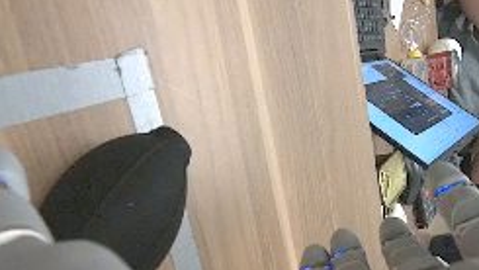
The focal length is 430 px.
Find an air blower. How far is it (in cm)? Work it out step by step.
Position in the image: (120, 196)
Endpoints: (73, 164), (182, 217)
Size in pixels = √((182 - 73)² + (217 - 164)²) = 121 px
Physical size ≈ 4.7 cm
Distance = focal length × physical size / size in pixels = 430 × 4.7 / 121 = 16.7 cm
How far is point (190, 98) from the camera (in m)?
0.255
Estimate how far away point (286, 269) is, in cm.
32.8
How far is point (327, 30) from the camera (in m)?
0.380
